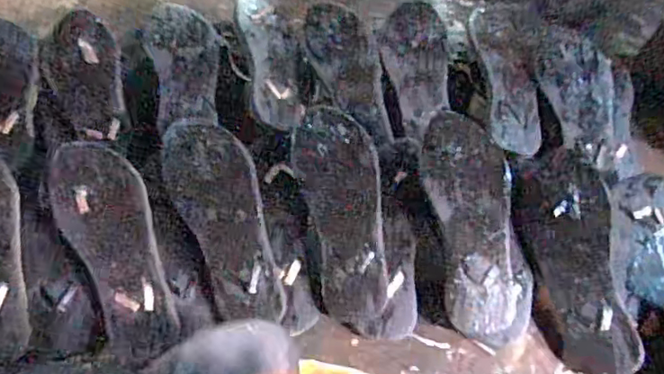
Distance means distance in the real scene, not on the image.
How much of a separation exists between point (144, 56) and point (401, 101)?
350 mm

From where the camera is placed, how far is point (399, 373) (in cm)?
59.2

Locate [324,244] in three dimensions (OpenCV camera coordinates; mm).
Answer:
(-9, 64, 634)

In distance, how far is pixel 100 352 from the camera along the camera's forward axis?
590mm

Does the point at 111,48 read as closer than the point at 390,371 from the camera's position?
No

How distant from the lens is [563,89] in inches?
29.41

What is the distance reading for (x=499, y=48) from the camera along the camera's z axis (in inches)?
30.59

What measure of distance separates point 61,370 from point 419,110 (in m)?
0.514

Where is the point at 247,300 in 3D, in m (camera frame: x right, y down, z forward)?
(-0.089, 0.121, 0.596)

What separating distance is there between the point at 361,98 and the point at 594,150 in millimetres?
308

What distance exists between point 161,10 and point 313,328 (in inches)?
18.55

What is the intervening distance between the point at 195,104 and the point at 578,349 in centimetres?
53.7

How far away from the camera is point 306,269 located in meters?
0.637

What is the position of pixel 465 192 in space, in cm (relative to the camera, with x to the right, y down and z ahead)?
(14.7, 0.6, 61.9)

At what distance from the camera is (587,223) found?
612mm

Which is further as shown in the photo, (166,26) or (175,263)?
(166,26)

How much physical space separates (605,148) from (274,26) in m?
0.474

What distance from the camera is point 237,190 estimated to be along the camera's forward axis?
63.1cm

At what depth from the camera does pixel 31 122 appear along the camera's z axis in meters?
0.696

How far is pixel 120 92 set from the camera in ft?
2.432

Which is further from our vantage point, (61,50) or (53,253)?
(61,50)
